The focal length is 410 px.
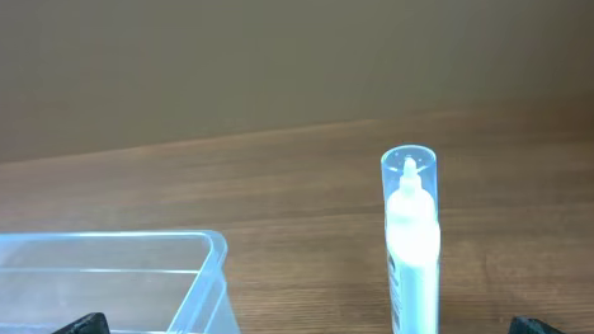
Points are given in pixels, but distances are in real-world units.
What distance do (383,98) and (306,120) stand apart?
11.7 cm

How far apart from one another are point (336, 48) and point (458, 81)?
0.568ft

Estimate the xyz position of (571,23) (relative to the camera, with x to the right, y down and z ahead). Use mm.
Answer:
(345, -180, 501)

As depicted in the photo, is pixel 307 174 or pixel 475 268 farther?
pixel 307 174

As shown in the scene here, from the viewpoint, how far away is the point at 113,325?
345mm

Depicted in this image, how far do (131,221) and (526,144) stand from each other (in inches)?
18.40

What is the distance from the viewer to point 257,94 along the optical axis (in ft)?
1.992

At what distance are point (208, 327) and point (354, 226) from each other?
0.190m

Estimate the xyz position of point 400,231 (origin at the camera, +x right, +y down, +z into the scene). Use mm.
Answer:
(55, 34, 215)

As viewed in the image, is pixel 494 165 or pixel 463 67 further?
pixel 463 67

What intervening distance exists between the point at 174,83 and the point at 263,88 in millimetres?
131

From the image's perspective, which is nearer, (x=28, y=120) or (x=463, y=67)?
(x=463, y=67)

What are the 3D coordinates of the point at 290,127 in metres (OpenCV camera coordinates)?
(-0.009, -0.059, 0.627)

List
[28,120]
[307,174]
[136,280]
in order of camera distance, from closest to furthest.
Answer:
1. [136,280]
2. [307,174]
3. [28,120]

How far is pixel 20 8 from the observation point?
588 millimetres

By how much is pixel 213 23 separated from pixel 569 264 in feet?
1.614

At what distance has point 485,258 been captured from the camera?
0.327 m

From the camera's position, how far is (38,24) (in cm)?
59.6

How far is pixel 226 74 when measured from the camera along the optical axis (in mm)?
597

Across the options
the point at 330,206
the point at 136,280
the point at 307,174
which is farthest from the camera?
the point at 307,174

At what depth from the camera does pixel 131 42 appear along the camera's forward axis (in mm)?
592

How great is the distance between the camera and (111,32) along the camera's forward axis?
589 millimetres

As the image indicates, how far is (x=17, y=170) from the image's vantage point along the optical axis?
0.698m
